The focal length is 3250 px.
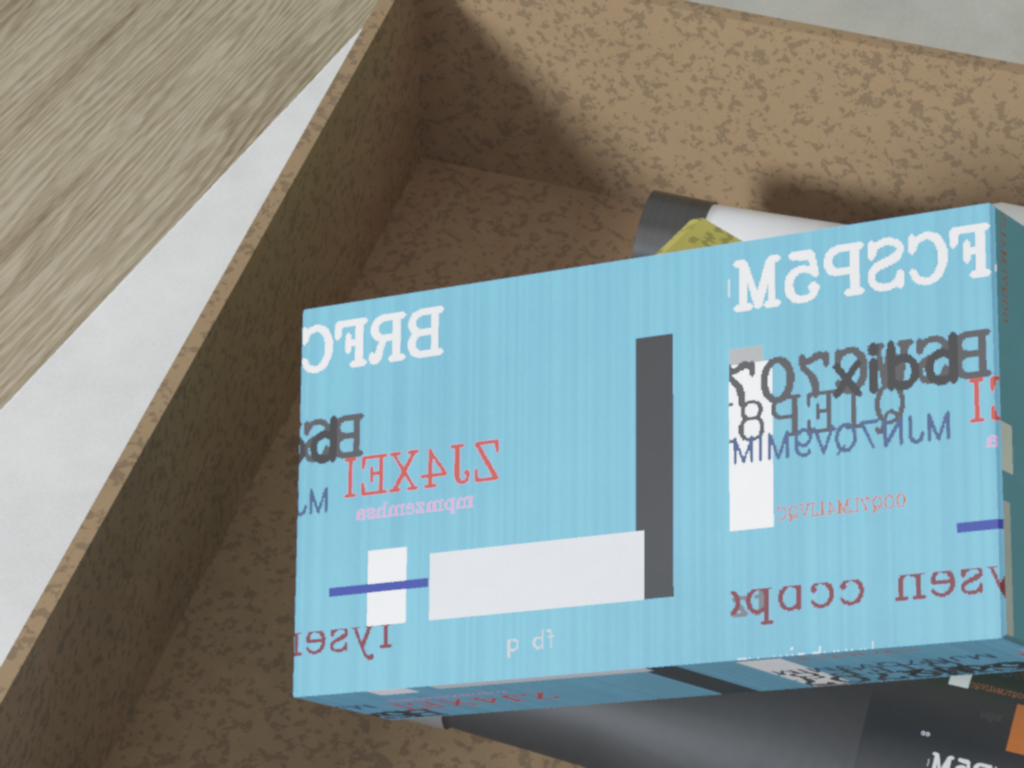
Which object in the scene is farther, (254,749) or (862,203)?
(862,203)

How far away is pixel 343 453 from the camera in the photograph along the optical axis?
2.357 ft

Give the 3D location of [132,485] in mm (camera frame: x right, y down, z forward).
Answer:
(-90, 24, 770)

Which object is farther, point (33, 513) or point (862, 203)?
point (862, 203)

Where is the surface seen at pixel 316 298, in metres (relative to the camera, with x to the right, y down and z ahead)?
(-0.053, -0.023, 0.887)

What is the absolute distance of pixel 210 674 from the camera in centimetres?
81.6

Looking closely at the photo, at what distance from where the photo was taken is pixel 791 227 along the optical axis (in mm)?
872

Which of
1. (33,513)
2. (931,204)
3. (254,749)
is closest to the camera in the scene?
(254,749)

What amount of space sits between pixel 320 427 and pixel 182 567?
0.112 metres

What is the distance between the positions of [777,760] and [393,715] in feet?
0.286

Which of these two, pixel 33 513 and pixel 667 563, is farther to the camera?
pixel 33 513

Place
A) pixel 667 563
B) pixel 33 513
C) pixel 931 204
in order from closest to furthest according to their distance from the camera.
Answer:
pixel 667 563 < pixel 33 513 < pixel 931 204

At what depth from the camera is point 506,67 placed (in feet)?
3.051

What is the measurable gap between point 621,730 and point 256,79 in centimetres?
166.4

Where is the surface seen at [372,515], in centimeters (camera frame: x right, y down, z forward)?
(-3.0, 2.9, 71.1)

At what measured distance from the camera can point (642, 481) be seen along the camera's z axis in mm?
677

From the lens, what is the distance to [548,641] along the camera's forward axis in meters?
0.681

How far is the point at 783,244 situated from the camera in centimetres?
67.2

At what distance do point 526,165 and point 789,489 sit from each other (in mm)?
310

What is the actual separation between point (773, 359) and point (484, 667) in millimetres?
90

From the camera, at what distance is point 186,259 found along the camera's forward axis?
0.934 meters

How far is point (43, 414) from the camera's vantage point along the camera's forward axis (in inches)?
34.94

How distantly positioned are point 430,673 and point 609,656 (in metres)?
0.044
